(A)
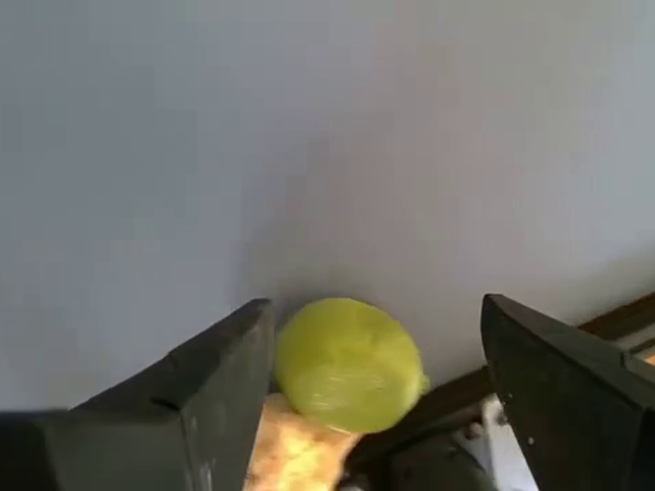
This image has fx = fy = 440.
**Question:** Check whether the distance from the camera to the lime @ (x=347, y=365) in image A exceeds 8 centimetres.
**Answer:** yes

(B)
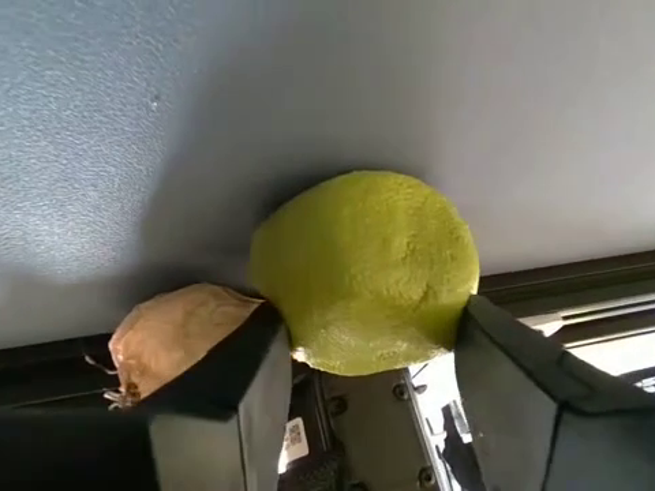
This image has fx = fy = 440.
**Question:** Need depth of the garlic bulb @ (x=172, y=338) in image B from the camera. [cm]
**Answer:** 10.4 centimetres

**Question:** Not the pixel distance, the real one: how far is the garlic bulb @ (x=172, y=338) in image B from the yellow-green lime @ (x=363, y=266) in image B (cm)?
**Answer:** 5.1 centimetres

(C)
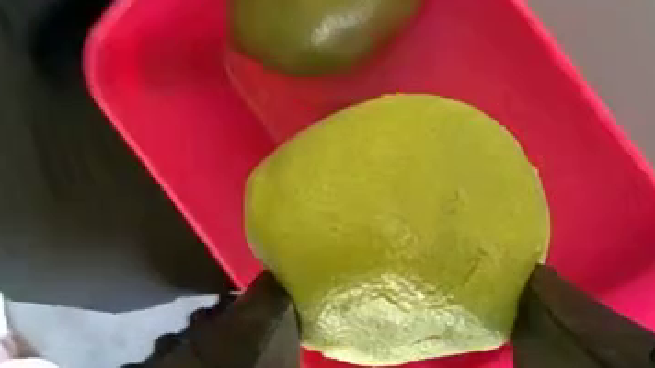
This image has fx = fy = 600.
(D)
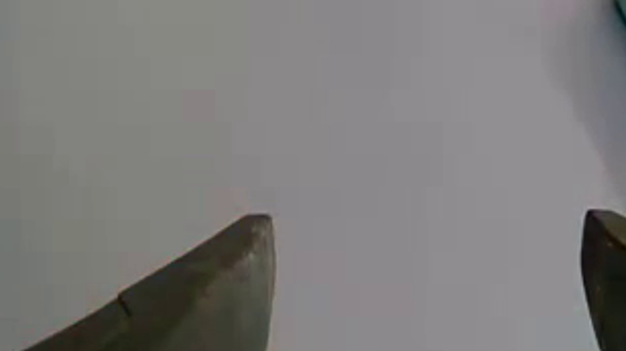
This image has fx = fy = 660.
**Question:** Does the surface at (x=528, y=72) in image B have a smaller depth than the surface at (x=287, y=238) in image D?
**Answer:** yes

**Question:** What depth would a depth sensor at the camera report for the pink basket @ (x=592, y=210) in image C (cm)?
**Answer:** 21.1 centimetres

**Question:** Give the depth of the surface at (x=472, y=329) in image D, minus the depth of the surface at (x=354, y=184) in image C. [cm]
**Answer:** 21.0 centimetres

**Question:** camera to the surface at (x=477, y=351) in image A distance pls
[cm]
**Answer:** 22.0 centimetres

